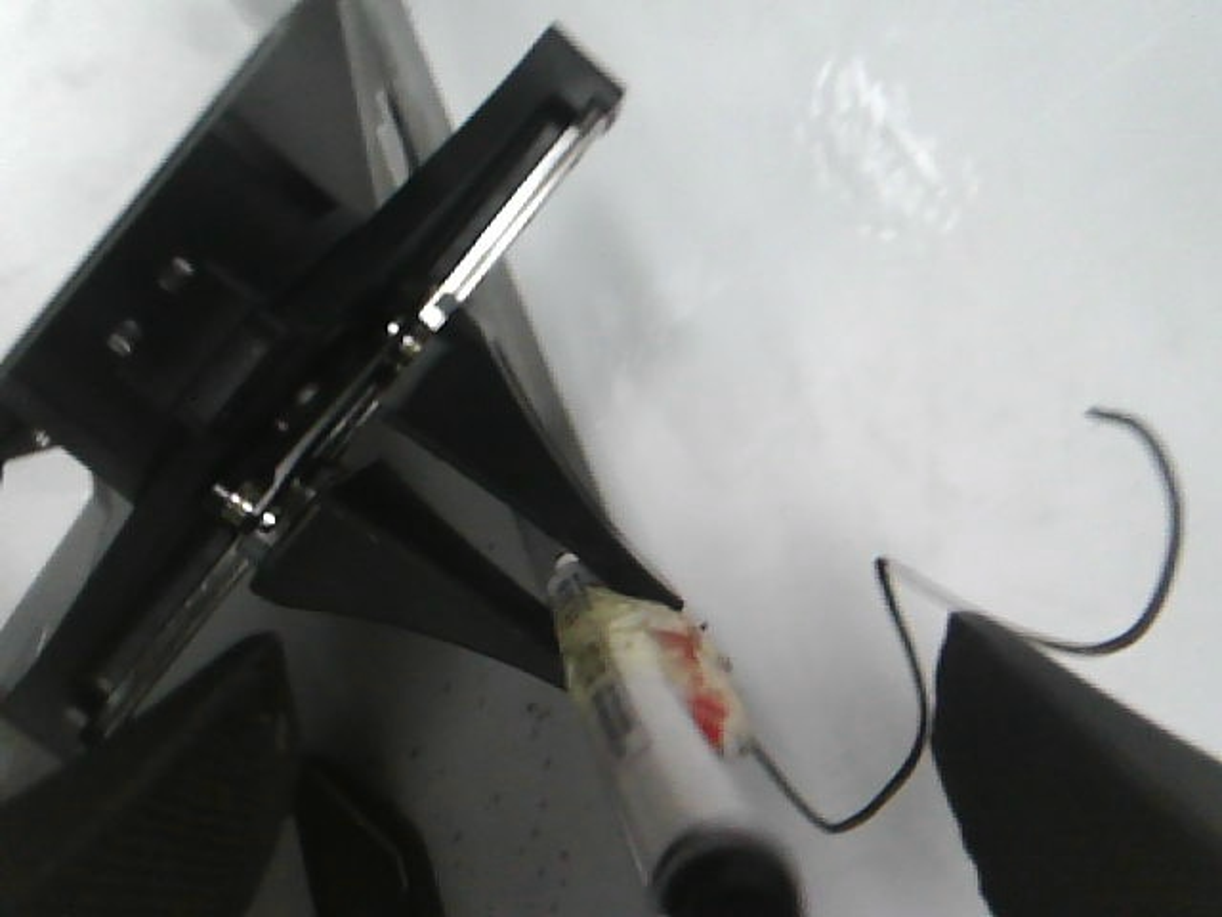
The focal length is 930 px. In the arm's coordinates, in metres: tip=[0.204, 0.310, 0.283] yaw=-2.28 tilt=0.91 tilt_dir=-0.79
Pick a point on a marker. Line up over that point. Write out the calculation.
Marker: at (659, 736)
Where the gripper would land: (616, 714)
Error right in the image ≈ 0.005 m
Error up in the image ≈ -0.004 m
Image right, in the arm's axes = (cos(yaw), sin(yaw)) = (cos(-2.28), sin(-2.28)) = (-0.651, -0.759)
Image up, in the arm's axes = (-sin(yaw), cos(yaw)) = (0.759, -0.651)
Move = error right × image right + error up × image up = 0.005 × (-0.651, -0.759) + (-0.004) × (0.759, -0.651) = (-0.006, -0.001) m
Target = tip + move = (0.204, 0.310) + (-0.006, -0.001) = (0.198, 0.309) m
Length of the move = √((-0.006)² + (-0.001)²) = 0.006 m
Lined up before the move (within 0.02 m)? 0.006 < 0.02, so yes
